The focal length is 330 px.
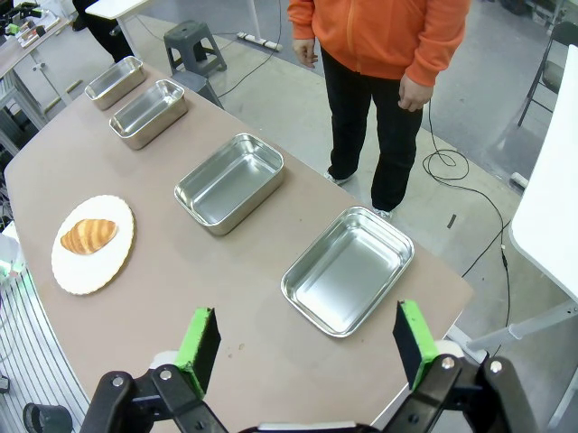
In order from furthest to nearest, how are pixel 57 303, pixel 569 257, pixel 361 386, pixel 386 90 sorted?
1. pixel 386 90
2. pixel 57 303
3. pixel 569 257
4. pixel 361 386

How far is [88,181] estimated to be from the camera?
26.60 inches

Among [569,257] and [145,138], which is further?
[145,138]

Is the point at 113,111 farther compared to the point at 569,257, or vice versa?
the point at 113,111

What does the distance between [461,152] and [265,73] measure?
1446 millimetres

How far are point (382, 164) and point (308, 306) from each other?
889 mm

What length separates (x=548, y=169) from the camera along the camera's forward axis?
1.797 ft

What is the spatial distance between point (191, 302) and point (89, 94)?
0.734 m

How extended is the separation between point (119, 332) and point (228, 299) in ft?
0.691

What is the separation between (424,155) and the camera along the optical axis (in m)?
1.672

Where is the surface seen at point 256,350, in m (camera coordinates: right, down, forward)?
(-0.050, 0.191, 0.463)

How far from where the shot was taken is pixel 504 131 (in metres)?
1.695

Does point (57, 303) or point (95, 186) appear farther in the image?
point (95, 186)

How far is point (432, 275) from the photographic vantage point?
48.4 centimetres

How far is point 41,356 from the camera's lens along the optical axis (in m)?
0.623

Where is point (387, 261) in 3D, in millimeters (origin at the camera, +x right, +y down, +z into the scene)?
(158, 61, 506)

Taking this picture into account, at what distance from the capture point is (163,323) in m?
0.497

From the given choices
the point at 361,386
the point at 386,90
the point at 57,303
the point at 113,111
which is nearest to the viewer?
the point at 361,386

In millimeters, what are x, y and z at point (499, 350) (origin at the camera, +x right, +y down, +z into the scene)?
(917, 556, 1141)

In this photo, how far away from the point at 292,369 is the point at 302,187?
0.315m

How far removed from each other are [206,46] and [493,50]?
2432 millimetres

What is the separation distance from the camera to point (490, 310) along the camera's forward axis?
1234mm

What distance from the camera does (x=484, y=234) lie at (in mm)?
1410
